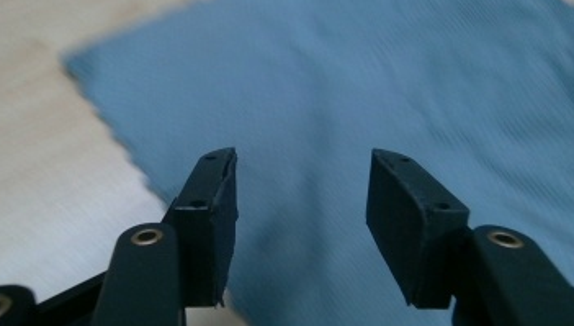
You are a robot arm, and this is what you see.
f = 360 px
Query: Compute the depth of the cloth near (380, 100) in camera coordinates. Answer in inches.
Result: 6.3 inches, roughly.
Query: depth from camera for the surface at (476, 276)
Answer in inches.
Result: About 2.5 inches.
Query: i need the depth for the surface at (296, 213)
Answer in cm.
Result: The camera is 13.3 centimeters from the surface at (296, 213).
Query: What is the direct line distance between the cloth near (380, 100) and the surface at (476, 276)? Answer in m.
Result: About 0.108 meters, straight-line.
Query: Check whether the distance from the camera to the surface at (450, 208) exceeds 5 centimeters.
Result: Yes
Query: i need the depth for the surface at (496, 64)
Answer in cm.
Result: It's about 17.7 centimeters away.
